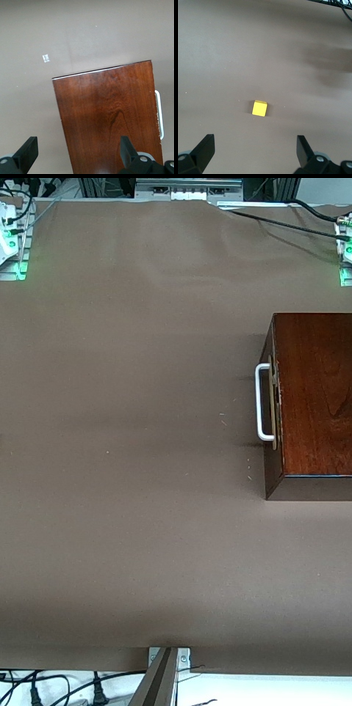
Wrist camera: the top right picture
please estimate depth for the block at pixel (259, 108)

~53.9cm

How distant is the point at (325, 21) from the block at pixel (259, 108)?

~43.7cm

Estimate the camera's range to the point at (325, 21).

~56.2cm

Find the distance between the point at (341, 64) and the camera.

~57.6cm

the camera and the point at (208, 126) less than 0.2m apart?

No

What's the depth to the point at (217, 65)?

~57.2cm

